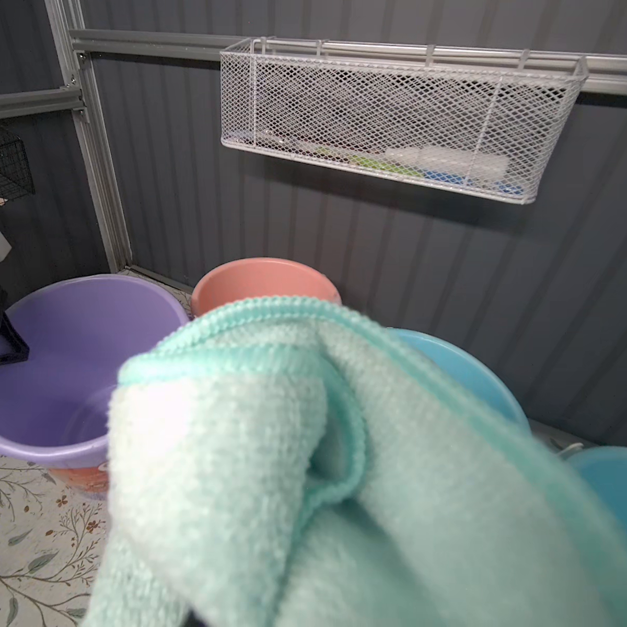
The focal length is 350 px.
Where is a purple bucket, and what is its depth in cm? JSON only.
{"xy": [92, 321], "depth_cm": 42.1}
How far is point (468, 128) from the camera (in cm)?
39.9
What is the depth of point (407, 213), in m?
0.558
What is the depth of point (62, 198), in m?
0.757
